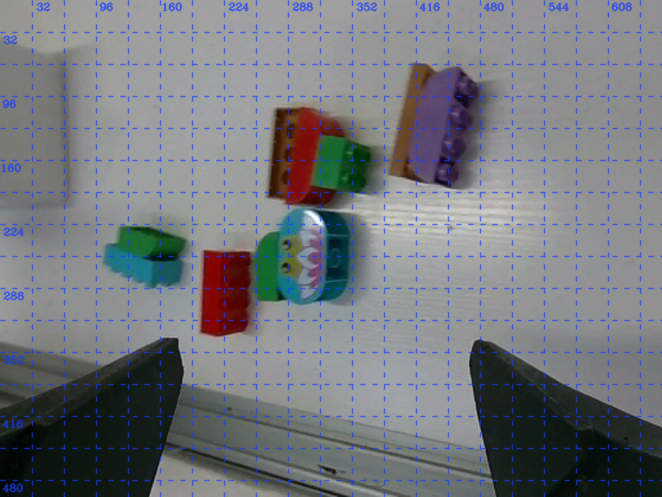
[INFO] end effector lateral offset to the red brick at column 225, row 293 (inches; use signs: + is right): -3.2
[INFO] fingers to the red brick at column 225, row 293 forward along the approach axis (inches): 6.1
